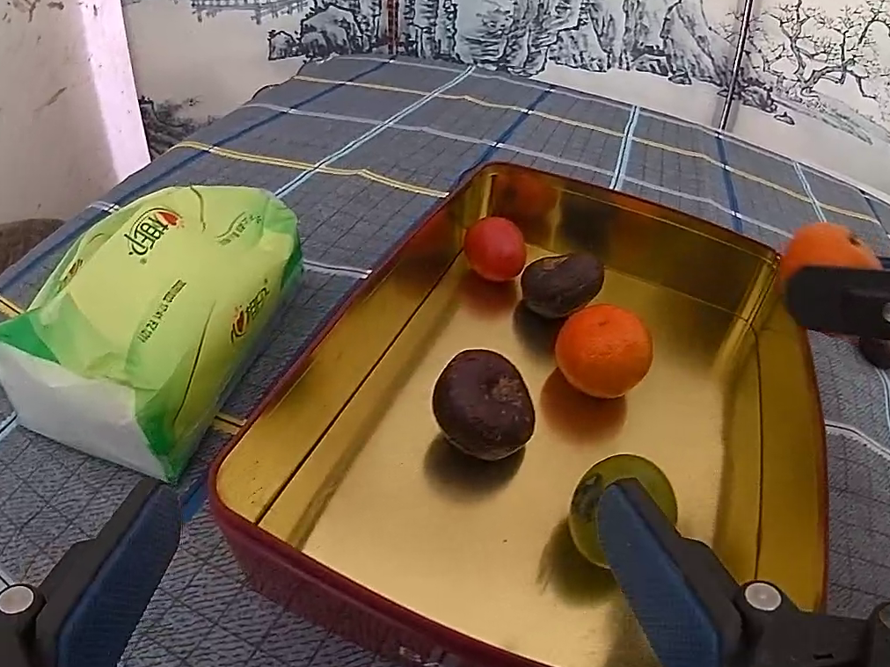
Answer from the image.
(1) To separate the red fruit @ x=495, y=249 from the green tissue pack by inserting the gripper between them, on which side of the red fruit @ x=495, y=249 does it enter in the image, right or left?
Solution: Left.
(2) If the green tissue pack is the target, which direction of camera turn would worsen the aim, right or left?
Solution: Right.
